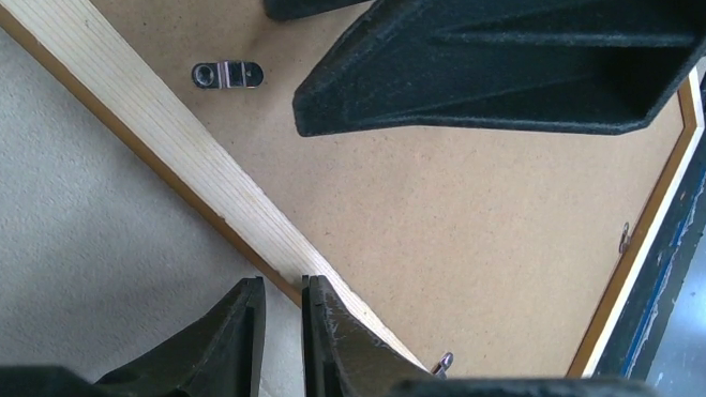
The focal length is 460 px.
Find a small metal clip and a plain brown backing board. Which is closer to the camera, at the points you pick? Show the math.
Small metal clip: at (224, 75), depth: about 13.5 cm
Plain brown backing board: at (464, 220), depth: about 21.4 cm
Compare the depths: 13.5 < 21.4
Closer: small metal clip
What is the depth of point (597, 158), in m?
0.29
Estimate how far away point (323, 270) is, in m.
0.16
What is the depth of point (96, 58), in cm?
10.5
